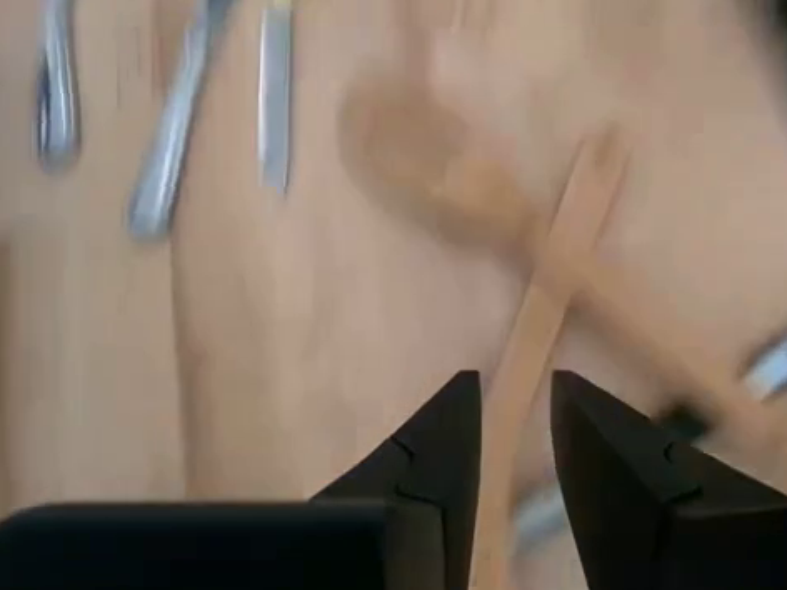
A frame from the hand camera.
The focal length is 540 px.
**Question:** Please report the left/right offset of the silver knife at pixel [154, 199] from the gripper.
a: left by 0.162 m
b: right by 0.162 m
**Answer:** a

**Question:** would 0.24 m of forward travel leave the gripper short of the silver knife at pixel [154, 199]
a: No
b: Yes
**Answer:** a

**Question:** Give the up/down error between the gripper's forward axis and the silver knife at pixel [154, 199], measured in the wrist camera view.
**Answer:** Up by 0.015 m

